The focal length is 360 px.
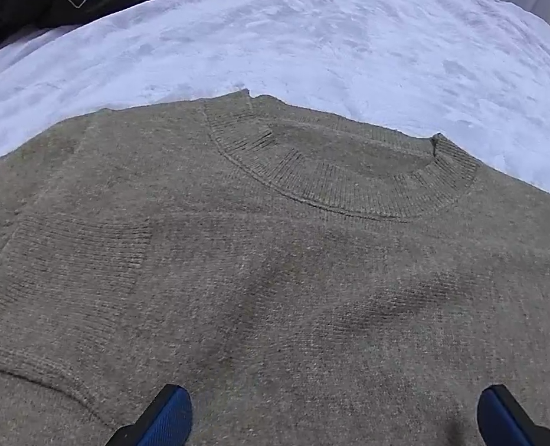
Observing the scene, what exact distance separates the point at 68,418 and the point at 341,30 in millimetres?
395

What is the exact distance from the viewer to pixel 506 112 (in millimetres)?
287

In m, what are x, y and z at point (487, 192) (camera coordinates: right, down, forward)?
(0.132, -0.024, 0.201)

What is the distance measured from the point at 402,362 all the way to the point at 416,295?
0.100ft

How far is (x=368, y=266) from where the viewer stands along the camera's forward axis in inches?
5.77

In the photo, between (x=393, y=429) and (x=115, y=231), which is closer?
(x=393, y=429)

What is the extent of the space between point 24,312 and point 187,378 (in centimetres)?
7.6

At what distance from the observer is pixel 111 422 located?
0.097 m

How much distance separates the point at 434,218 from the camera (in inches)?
7.22

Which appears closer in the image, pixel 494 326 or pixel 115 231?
pixel 494 326

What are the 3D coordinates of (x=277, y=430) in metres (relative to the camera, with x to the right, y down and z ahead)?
(-0.001, 0.066, 0.103)

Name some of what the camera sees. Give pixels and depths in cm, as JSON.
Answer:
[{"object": "lavender bedspread", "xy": [372, 34], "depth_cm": 36.2}, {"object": "olive-brown knitted sweater", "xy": [342, 311], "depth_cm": 13.2}]

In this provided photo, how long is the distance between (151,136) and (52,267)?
0.311 feet

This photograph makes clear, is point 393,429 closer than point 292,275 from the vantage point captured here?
Yes

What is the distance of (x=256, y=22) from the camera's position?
13.37 inches

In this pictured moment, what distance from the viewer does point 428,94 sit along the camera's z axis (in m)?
0.284

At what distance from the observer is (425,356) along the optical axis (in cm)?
12.1

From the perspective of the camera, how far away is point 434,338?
0.126 metres
